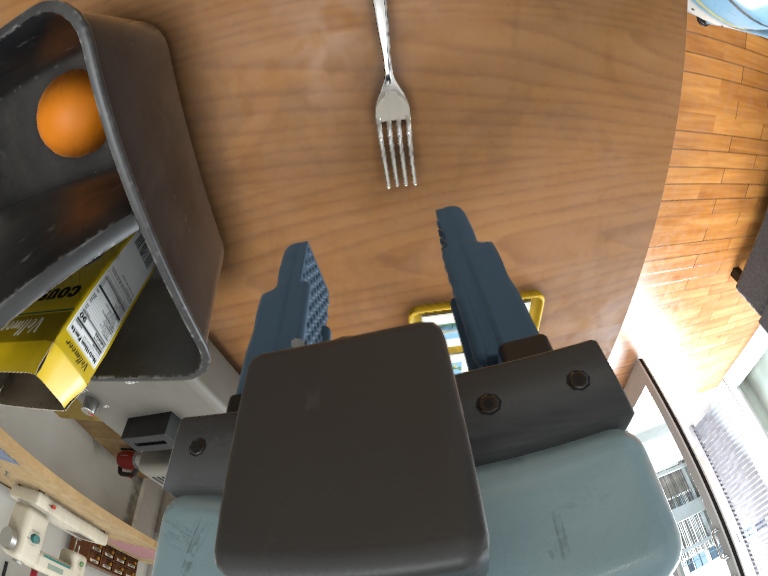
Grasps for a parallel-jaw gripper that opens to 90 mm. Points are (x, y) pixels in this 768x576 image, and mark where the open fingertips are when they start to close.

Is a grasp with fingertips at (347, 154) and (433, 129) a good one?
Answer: No

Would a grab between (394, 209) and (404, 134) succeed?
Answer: No

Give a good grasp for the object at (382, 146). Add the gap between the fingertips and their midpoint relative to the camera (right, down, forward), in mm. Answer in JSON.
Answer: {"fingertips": [[368, 164], [427, 155]], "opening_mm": 45, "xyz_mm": [10, -96, 280]}

